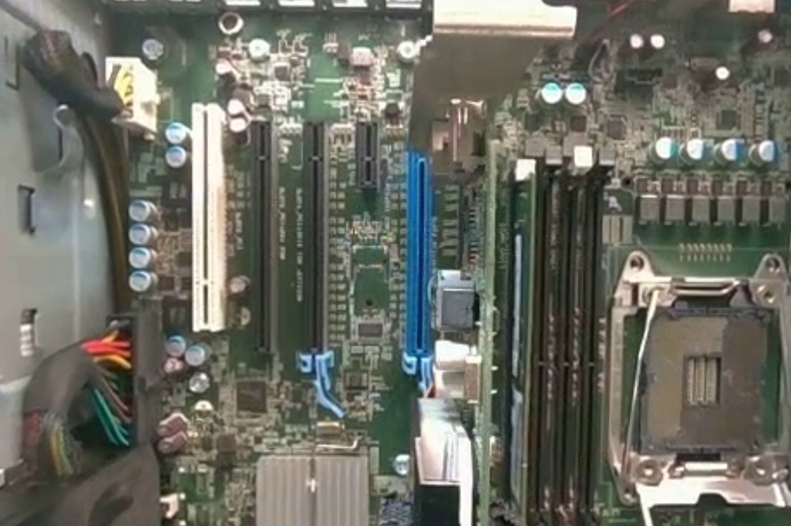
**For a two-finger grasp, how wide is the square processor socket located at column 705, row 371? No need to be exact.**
~51 mm

